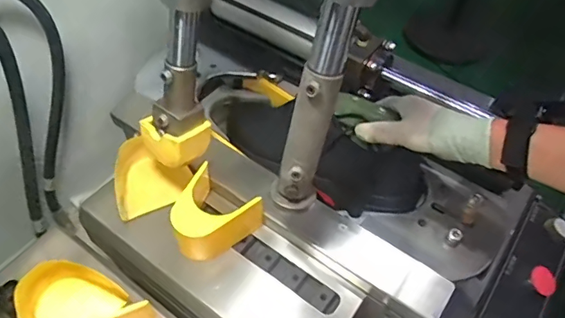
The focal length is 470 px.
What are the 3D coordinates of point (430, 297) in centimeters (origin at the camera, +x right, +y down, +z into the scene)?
(16.0, 14.9, 50.8)

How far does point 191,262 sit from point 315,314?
0.159 m

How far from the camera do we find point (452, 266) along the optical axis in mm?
547

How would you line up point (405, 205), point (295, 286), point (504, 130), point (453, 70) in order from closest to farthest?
point (504, 130), point (295, 286), point (405, 205), point (453, 70)

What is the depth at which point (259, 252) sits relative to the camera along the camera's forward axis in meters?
0.573

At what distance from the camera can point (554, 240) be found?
0.702 m

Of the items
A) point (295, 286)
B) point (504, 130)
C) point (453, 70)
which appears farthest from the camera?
point (453, 70)

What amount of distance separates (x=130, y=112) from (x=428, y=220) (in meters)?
0.524

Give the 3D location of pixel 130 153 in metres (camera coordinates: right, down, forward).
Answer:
(-0.190, -0.006, 0.584)

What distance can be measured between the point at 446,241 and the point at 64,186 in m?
0.637

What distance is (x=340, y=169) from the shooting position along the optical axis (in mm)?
606

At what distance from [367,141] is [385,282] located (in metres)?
0.171

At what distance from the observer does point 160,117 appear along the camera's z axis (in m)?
0.518

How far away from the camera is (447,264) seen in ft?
1.804

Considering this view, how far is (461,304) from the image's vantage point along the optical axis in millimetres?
620

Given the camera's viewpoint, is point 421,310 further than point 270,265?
No

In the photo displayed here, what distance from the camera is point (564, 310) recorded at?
1.355 metres

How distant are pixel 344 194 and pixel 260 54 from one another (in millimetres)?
271

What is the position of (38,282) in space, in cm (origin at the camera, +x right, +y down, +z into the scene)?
(-25.3, 12.8, 48.5)

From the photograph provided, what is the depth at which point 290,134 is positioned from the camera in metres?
0.437

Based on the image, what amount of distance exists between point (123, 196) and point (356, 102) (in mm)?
322

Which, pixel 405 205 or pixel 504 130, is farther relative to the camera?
pixel 405 205

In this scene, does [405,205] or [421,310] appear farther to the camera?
[405,205]
